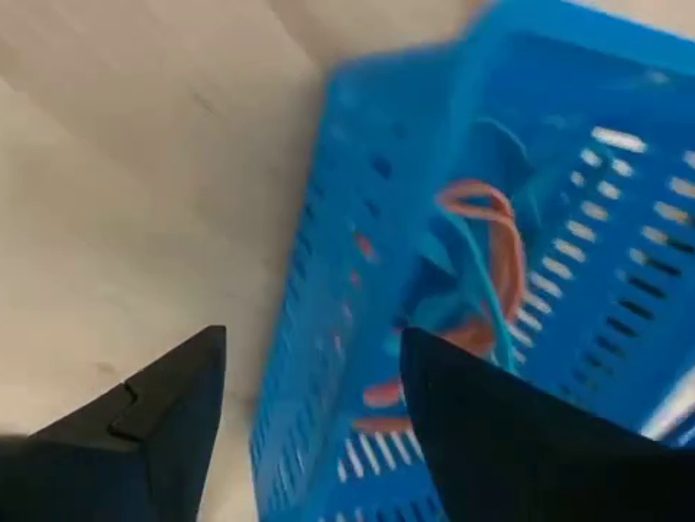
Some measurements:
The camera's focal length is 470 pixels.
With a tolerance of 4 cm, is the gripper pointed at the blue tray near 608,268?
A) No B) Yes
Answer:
A
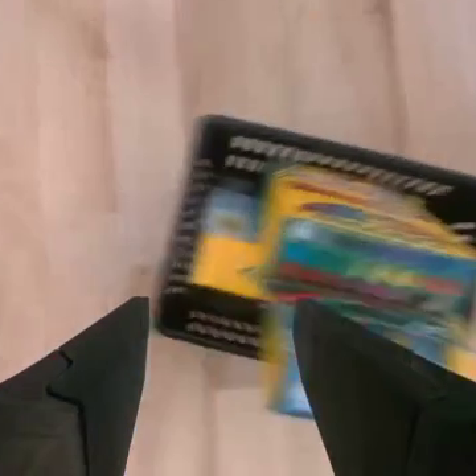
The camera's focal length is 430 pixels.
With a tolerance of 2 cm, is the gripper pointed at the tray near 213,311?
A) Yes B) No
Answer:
B
